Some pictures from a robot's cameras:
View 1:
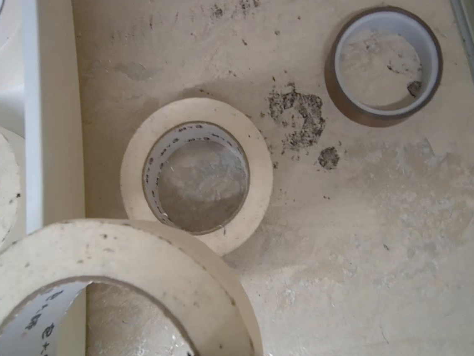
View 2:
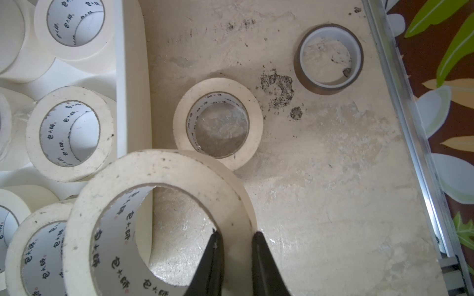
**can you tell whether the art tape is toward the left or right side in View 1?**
right

